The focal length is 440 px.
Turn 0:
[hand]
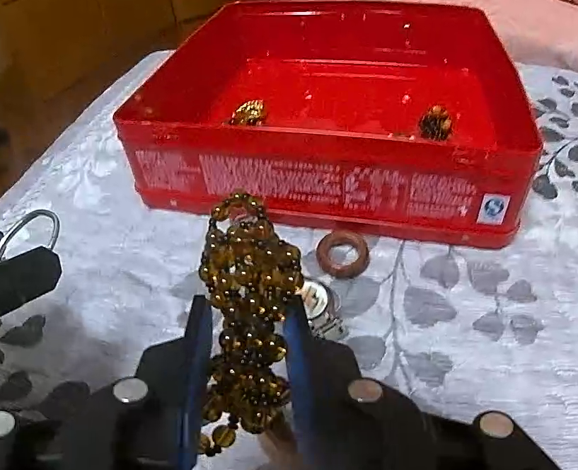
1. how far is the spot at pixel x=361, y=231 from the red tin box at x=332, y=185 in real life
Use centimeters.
3.7
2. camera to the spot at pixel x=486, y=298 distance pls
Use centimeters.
21.2
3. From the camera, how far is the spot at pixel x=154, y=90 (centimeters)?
27.8
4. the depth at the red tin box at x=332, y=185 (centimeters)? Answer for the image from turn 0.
22.8
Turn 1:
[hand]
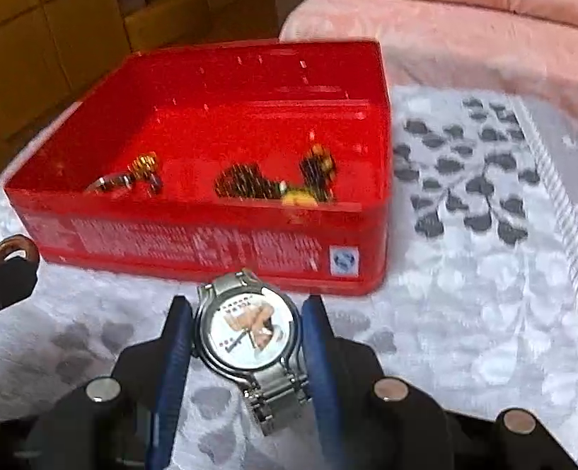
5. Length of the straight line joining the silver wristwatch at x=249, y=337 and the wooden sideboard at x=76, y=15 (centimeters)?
180.3
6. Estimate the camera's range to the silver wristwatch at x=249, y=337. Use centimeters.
11.8
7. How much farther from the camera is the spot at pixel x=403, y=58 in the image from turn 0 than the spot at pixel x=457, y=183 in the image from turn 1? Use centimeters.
7.8
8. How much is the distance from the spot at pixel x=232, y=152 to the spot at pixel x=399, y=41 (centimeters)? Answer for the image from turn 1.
48.3
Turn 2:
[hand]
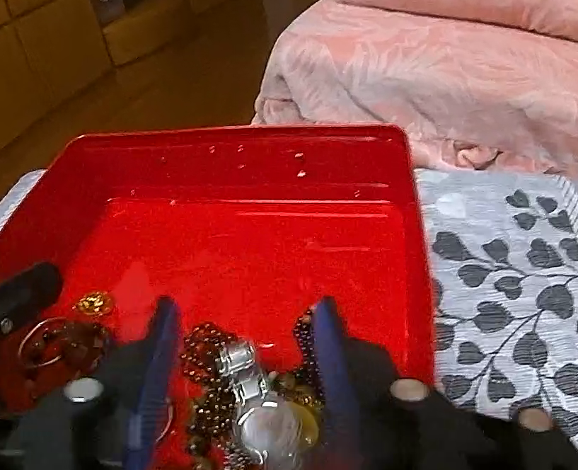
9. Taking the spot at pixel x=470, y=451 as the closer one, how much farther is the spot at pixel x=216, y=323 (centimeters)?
18.8
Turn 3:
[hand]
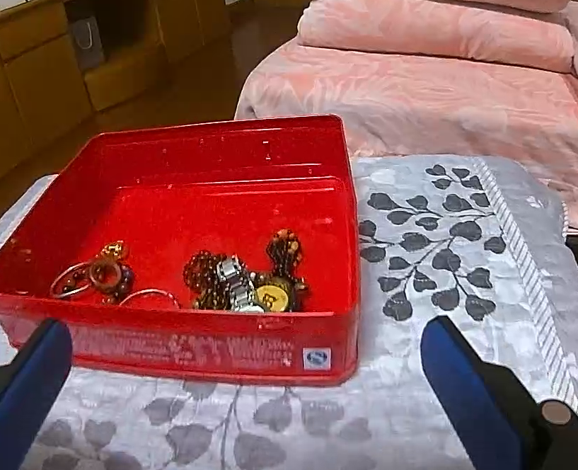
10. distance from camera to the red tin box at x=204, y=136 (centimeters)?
39.5
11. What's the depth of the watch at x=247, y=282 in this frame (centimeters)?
28.1
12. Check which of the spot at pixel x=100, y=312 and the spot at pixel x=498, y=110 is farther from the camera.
spot at pixel x=498, y=110
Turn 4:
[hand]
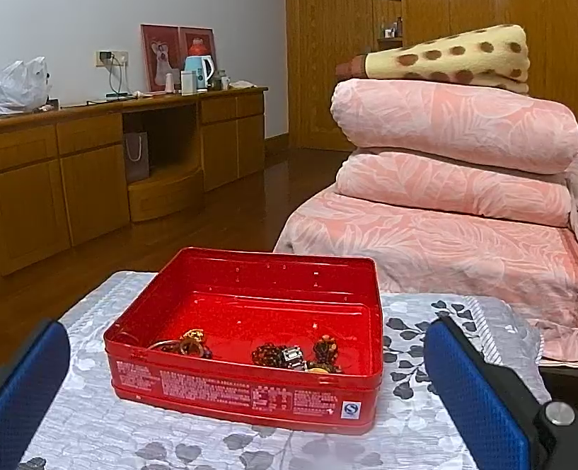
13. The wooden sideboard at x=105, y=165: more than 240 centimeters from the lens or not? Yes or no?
no
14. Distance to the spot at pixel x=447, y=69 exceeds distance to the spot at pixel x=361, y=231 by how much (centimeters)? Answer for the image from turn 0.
12.8
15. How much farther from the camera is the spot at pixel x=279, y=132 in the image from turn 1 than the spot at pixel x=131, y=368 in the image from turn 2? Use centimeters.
29.4
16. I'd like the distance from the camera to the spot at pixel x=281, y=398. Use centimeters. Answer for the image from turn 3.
24.3
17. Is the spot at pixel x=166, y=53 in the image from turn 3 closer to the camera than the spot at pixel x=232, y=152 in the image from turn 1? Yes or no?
no
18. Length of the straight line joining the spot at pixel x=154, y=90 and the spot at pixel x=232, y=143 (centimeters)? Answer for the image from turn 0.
9.7
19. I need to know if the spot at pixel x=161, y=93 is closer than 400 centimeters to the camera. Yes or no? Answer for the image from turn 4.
yes
